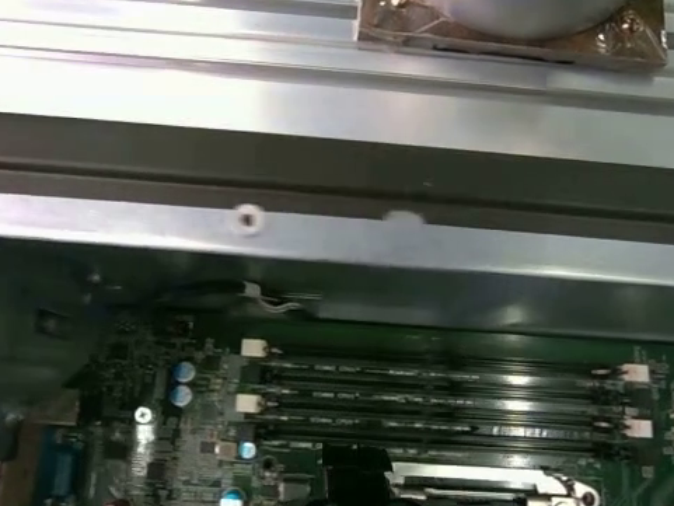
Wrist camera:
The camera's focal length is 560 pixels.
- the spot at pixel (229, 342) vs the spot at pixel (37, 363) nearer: The spot at pixel (37, 363).
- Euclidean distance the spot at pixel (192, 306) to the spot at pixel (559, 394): 15.3 centimetres.
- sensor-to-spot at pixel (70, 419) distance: 19.0 centimetres.
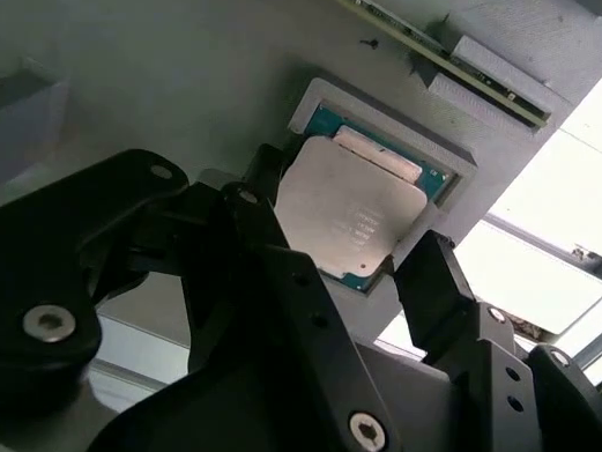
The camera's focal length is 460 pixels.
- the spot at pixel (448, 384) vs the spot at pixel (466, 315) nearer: The spot at pixel (448, 384).
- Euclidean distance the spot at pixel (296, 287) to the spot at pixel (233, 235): 2.2 centimetres.
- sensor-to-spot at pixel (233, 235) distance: 10.0 centimetres.
